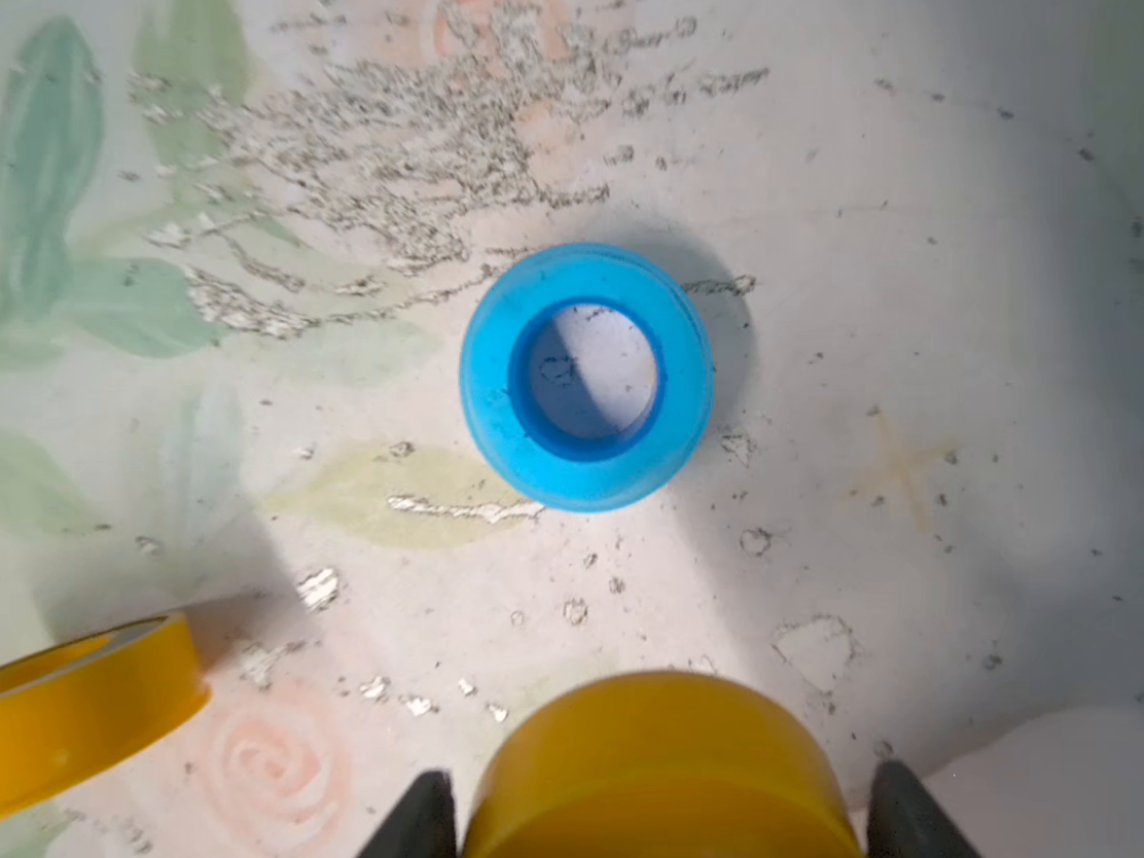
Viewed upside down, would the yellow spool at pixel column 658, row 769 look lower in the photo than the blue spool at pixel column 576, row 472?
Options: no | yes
no
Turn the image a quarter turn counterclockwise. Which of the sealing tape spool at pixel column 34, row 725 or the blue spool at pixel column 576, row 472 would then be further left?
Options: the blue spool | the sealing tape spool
the blue spool
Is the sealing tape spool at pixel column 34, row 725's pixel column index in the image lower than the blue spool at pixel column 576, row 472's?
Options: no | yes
yes
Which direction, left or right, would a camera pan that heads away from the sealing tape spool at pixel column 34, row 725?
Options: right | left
right
